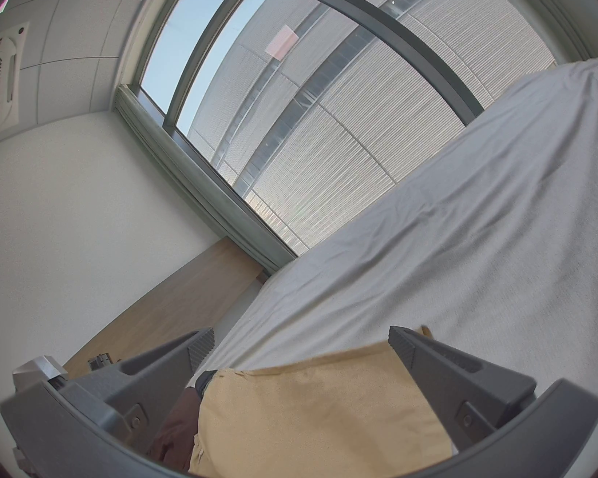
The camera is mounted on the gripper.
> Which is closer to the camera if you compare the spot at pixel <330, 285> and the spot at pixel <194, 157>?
the spot at pixel <330, 285>
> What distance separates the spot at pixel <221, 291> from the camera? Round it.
114 cm
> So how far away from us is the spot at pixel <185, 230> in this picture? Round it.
129 cm
